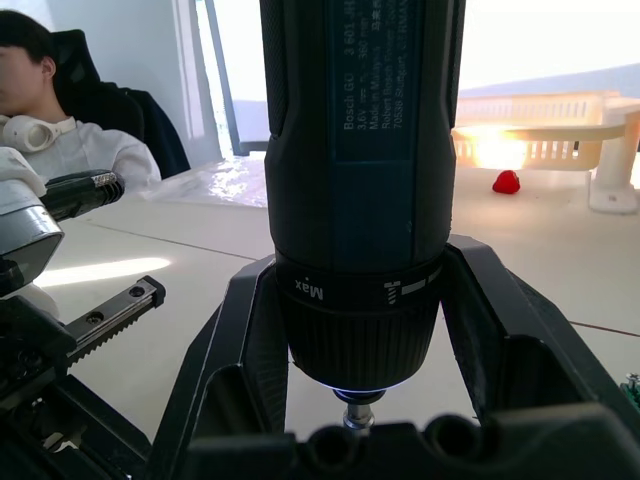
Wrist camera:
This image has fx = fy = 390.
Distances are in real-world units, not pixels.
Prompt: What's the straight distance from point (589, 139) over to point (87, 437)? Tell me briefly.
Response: That's roughly 45.6 cm.

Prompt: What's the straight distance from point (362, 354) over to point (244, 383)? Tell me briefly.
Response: That's roughly 2.9 cm.

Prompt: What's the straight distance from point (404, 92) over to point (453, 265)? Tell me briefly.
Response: That's roughly 3.6 cm.

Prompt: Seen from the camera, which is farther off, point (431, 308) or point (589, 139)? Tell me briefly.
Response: Point (589, 139) is the farther one.

